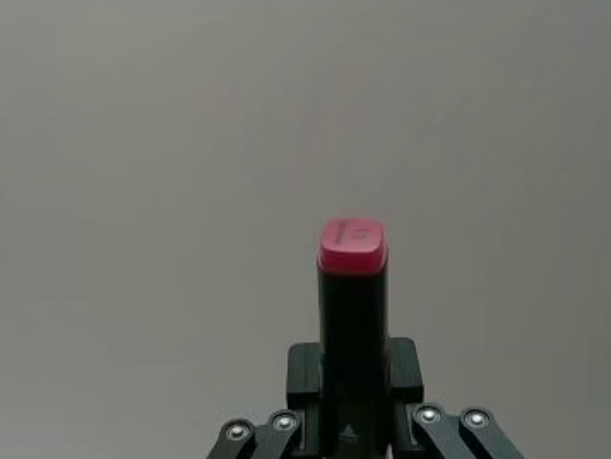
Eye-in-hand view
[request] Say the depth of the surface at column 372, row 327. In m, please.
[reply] 0.132m
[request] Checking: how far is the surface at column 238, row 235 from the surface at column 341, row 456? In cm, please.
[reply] 31.8cm
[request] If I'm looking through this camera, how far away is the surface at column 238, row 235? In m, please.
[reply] 0.454m
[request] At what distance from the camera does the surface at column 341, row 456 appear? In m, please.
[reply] 0.143m
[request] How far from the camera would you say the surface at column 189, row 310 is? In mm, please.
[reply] 486mm
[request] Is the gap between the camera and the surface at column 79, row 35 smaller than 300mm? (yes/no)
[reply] no
